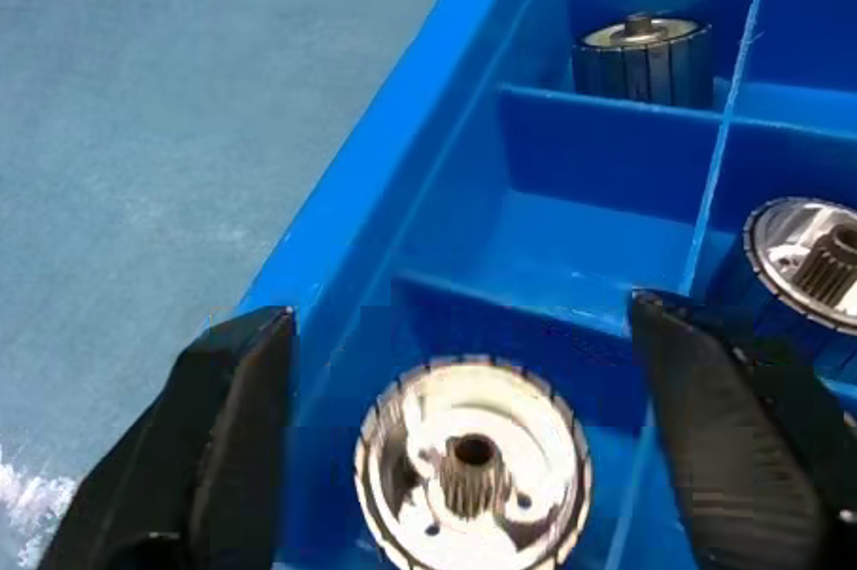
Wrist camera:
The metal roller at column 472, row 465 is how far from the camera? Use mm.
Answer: Approximately 132 mm
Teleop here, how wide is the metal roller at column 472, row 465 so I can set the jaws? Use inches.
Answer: Approximately 1.6 in
